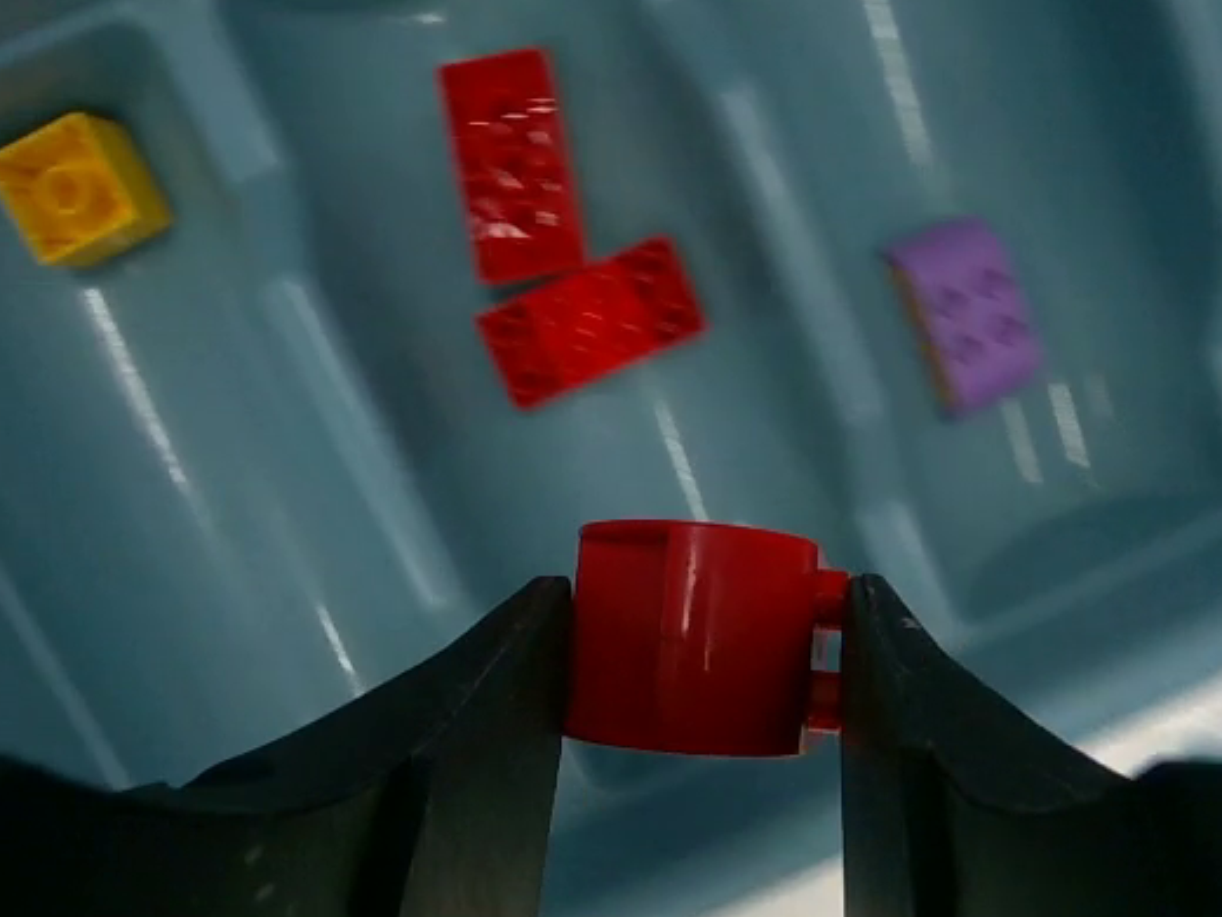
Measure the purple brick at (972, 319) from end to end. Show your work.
Real span ~ 5.8 cm
Endpoints: (934, 226), (1003, 393)
Span in the image = sqrt((1003 - 934)**2 + (393 - 226)**2) = 181 px
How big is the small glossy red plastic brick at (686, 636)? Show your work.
Real span ~ 3.4 cm
Endpoints: (574, 627), (811, 647)
Span in the image = sqrt((811 - 574)**2 + (647 - 627)**2) = 238 px
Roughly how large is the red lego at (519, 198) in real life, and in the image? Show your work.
Real span ~ 6.2 cm
Endpoints: (492, 57), (535, 277)
Span in the image = sqrt((535 - 492)**2 + (277 - 57)**2) = 224 px
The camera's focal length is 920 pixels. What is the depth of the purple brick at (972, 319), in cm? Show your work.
Distance = focal length * real span / span in the image = 920 * 5.8 / 181 = 29.5 cm
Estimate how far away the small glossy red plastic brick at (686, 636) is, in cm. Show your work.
Distance = focal length * real span / span in the image = 920 * 3.4 / 238 = 13.1 cm
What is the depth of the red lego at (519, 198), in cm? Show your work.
Distance = focal length * real span / span in the image = 920 * 6.2 / 224 = 25.5 cm
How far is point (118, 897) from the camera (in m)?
0.046
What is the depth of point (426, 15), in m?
0.269
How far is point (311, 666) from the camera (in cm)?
29.5
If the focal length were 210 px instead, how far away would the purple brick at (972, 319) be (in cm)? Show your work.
Distance = focal length * real span / span in the image = 210 * 5.8 / 181 = 6.7 cm
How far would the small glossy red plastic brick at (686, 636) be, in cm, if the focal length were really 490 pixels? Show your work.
Distance = focal length * real span / span in the image = 490 * 3.4 / 238 = 7.0 cm
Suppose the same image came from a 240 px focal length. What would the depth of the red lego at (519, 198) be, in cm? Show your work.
Distance = focal length * real span / span in the image = 240 * 6.2 / 224 = 6.6 cm
